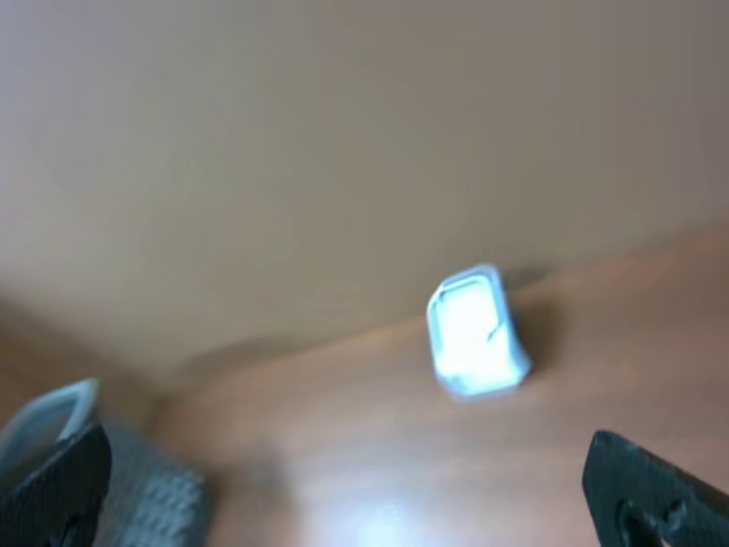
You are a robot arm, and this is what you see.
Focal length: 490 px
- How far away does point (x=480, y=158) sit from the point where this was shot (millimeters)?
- Depth: 547 mm.
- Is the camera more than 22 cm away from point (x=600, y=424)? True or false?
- True.
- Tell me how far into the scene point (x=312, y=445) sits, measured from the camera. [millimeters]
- I'd estimate 737 mm.
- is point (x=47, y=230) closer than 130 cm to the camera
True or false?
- True.
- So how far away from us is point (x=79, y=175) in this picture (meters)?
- Point (x=79, y=175) sits about 0.650 m away.
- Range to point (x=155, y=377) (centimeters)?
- The camera is 107.2 cm from point (x=155, y=377).
